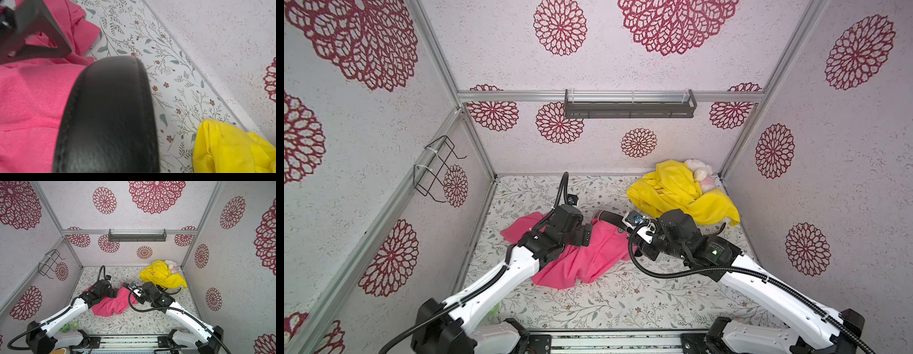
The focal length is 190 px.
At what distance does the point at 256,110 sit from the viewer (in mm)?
585

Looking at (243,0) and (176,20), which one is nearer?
(243,0)

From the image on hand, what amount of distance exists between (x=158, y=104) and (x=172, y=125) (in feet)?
0.192

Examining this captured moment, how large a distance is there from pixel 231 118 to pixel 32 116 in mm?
532

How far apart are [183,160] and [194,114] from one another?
0.130m

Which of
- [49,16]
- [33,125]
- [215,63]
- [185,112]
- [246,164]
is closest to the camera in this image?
[49,16]

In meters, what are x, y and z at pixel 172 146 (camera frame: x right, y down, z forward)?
(0.078, 0.131, 0.441)

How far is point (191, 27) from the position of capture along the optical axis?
632 millimetres

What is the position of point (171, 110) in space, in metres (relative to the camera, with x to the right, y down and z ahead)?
(0.081, 0.059, 0.493)

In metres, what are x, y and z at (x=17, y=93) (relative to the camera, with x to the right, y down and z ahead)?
(-0.153, 0.007, 0.215)

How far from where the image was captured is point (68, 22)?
0.444 meters

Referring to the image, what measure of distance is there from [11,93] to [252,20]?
1.827 feet

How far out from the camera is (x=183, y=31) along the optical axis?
2.145 ft

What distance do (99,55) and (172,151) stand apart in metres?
0.284

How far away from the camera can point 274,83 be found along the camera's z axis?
0.538 m

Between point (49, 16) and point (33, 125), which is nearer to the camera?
point (49, 16)

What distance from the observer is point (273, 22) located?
1.647 feet

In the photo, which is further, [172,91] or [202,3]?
[202,3]

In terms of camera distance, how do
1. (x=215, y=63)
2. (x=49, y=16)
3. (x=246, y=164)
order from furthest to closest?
(x=215, y=63)
(x=246, y=164)
(x=49, y=16)

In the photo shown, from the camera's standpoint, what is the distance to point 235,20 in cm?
55.1

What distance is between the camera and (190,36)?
0.643 metres

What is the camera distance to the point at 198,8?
1.973ft

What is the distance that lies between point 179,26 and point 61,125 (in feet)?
2.108
